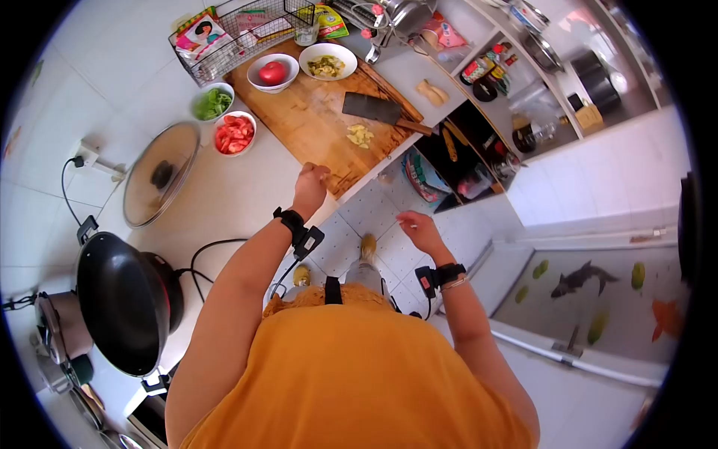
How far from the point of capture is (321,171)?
1.605 feet

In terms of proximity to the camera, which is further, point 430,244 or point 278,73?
point 278,73

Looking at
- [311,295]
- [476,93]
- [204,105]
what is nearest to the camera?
[311,295]

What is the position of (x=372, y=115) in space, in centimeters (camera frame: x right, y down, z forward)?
(7.8, -34.2, 61.8)

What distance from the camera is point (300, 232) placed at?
42.4cm

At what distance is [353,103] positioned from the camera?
61.8 cm

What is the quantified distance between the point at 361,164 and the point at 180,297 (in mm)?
634

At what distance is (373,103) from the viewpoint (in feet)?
2.094

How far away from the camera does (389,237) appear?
136.4 centimetres

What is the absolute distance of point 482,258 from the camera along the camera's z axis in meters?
1.438

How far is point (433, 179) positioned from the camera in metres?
1.140

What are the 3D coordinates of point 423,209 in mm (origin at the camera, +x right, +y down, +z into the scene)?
(502, -140, 1435)

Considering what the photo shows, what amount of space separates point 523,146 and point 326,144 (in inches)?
33.06

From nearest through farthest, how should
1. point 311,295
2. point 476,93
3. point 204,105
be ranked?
point 311,295, point 204,105, point 476,93

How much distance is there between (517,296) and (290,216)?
118.1cm

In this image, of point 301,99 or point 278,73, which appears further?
point 301,99

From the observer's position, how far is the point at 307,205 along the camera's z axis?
1.478ft

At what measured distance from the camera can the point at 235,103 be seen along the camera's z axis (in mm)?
545

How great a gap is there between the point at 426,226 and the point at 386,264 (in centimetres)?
93.9

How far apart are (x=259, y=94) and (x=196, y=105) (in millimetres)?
197

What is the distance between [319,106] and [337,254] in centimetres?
87.9

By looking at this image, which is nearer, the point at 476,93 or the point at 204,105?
the point at 204,105

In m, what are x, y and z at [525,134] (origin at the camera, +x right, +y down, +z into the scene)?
(0.739, -0.393, 0.666)
